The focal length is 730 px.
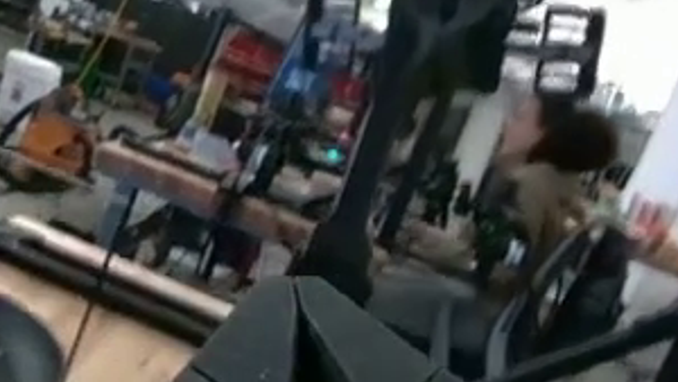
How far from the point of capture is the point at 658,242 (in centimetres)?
404.9

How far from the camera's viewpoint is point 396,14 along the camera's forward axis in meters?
0.473

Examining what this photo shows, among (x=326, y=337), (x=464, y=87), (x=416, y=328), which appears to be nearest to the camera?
(x=326, y=337)

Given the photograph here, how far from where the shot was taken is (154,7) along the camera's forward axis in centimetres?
491.2

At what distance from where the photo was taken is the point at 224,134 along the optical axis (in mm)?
2270

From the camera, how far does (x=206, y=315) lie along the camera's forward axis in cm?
83.8

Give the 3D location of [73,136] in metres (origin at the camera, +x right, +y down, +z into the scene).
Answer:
(-1.603, -0.326, 4.241)

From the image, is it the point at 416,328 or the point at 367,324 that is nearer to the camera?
the point at 367,324

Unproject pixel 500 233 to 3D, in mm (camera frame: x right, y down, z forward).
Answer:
(395, 107, 1911)

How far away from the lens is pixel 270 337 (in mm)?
81

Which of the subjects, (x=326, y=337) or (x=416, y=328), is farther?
(x=416, y=328)

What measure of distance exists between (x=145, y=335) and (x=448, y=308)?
4.287ft

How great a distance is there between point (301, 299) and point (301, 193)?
198.6 centimetres

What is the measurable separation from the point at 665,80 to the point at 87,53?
370.2cm

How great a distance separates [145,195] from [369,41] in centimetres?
144.4

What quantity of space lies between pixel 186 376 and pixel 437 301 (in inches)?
76.06

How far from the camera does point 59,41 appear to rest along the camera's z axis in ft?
16.039

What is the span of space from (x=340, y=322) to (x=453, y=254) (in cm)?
190.7

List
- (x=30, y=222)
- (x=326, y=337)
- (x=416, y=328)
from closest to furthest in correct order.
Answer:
(x=326, y=337) < (x=30, y=222) < (x=416, y=328)

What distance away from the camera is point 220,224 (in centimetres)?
181.9

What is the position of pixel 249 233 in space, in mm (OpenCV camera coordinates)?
(-226, 107, 1813)

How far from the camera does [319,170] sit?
7.033 feet
